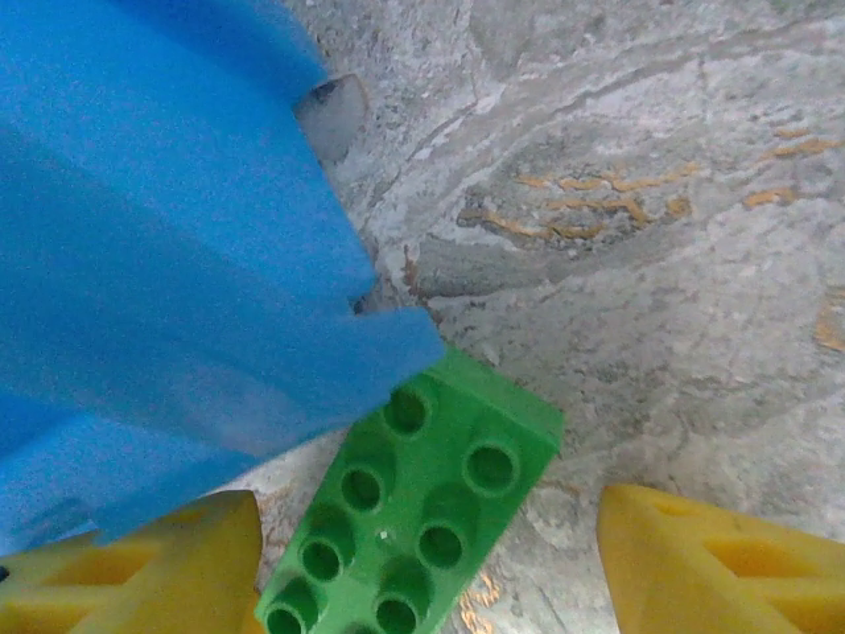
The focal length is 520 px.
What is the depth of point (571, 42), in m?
0.092
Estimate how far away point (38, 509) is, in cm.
6.3
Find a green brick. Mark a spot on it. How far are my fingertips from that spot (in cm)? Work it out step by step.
Where the fingertips would meet: pixel (430, 512), depth ≈ 9.3 cm
Green brick: pixel (429, 478), depth ≈ 8.6 cm
Ahead = object depth - fingertip depth = 8.6 - 9.3 = -0.7 cm
Right of the fingertips ≈ 0.0 cm
Down from the fingertips ≈ -0.8 cm
Straight-line distance = sqrt(ahead^2 + right^2 + down^2) = sqrt((-0.7)^2 + 0.0^2 + (-0.8)^2) = 1.1 cm
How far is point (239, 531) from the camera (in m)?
0.085
